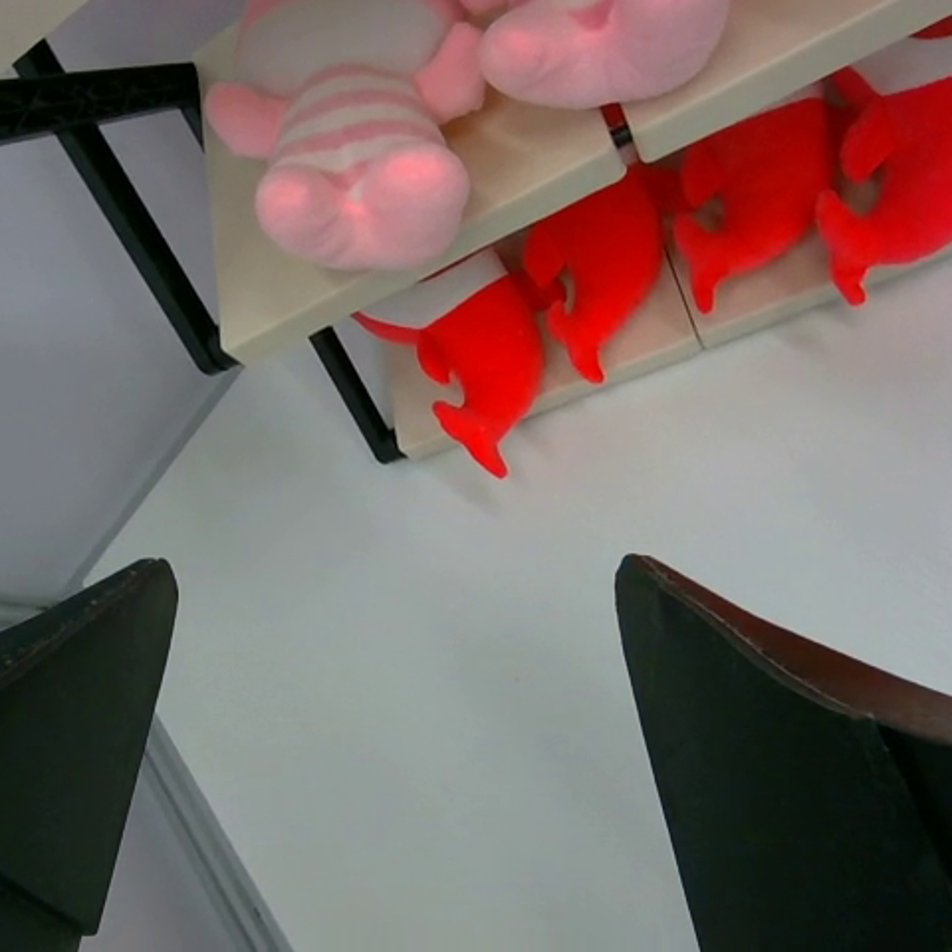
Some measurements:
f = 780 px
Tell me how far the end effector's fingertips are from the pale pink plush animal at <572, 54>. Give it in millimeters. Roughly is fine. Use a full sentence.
Measured at the fingertips, my distance to the pale pink plush animal at <572, 54> is 248 mm.
